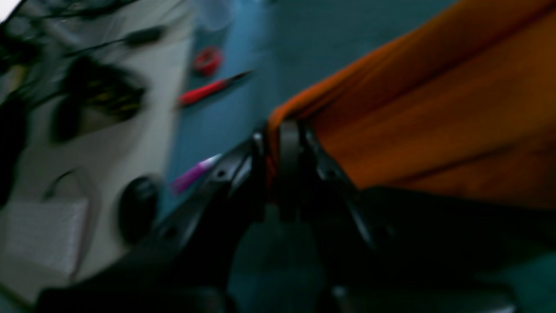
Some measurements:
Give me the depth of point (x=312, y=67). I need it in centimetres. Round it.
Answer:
34
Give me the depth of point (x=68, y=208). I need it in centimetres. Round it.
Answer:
43
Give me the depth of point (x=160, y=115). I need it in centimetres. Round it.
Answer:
44
